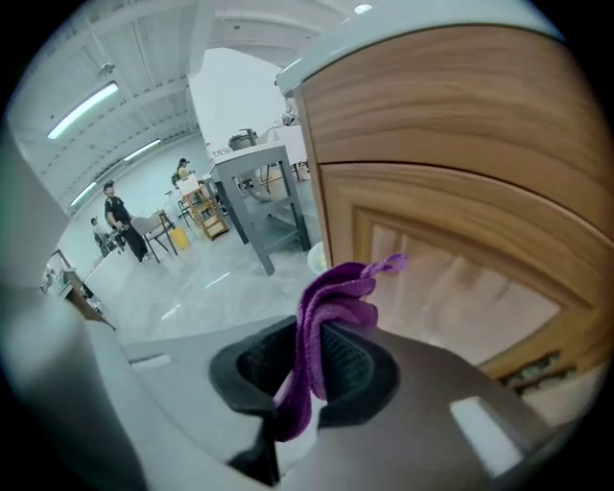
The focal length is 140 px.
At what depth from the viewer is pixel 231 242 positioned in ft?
5.277

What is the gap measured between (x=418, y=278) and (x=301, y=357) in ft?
0.402

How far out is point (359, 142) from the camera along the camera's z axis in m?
0.091

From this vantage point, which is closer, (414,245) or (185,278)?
(414,245)

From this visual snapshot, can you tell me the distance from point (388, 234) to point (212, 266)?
157.5 centimetres

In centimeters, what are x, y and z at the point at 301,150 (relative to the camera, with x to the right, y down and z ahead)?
(-6.2, -99.4, 137.7)

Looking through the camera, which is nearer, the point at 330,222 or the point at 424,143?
the point at 424,143

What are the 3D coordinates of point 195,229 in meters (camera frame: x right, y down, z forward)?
(-2.256, -0.286, 2.480)

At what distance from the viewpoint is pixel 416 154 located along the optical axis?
0.068 m

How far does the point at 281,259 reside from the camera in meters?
1.134

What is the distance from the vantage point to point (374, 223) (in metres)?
0.126

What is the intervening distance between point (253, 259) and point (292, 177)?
756 mm

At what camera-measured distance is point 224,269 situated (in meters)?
1.193

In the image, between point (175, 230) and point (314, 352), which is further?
point (175, 230)

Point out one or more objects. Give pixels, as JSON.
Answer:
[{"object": "wooden sink cabinet", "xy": [461, 126]}, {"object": "purple cloth", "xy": [330, 308]}, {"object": "grey table", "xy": [254, 182]}]

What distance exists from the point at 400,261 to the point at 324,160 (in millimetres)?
119

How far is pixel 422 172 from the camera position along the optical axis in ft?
0.233

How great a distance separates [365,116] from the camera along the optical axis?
0.076 meters
